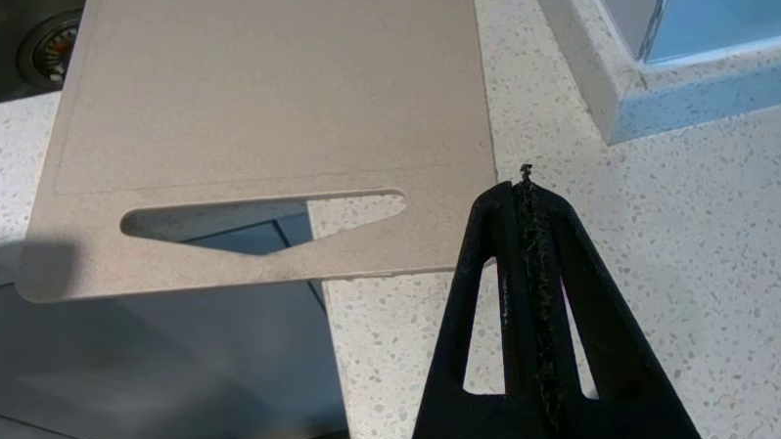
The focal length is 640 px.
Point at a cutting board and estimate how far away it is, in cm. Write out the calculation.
Pixel: (272, 38)
Opposite edges: (65, 87), (484, 87)
Size in pixels = 484 - 65 = 419 px
Physical size ≈ 24.7 cm
Depth = focal length * physical size / size in pixels = 640 * 24.7 / 419 = 37.7 cm
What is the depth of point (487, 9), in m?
0.39
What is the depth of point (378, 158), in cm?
34.5
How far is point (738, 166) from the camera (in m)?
0.34
